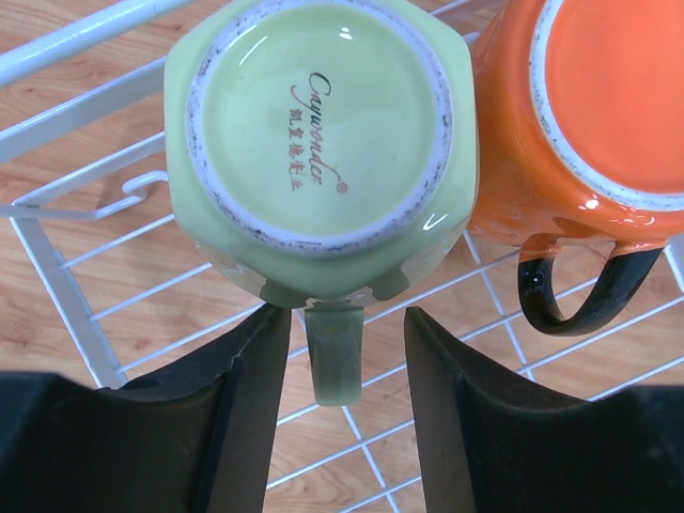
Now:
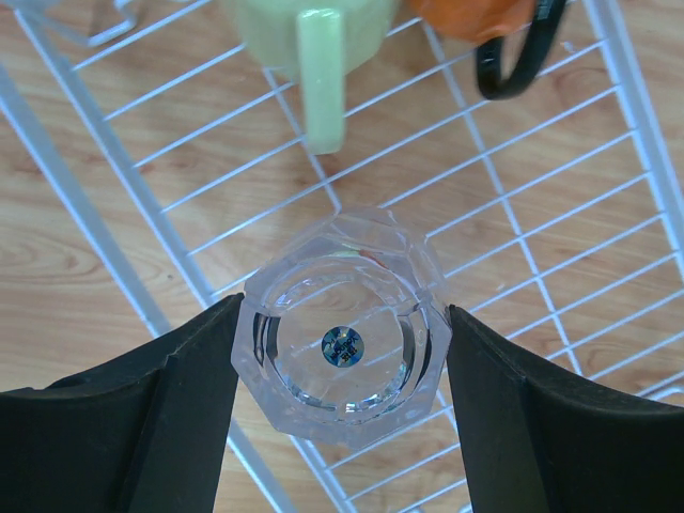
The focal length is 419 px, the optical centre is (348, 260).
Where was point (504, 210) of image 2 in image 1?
hidden
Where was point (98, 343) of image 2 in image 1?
out of view
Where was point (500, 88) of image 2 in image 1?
[551, 324]
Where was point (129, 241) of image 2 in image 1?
hidden
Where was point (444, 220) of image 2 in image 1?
hidden
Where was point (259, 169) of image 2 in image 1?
hidden
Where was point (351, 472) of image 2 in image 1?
out of view
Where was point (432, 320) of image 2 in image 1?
moved
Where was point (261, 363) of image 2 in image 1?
moved
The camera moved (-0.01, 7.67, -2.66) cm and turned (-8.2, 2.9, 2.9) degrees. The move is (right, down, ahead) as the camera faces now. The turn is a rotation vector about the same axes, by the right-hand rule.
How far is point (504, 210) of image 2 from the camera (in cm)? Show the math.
In image 1: hidden, so can't triangulate
Estimated depth: about 28.3 cm
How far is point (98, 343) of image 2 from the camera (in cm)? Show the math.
In image 1: out of view, so can't triangulate
Estimated depth: about 27.8 cm
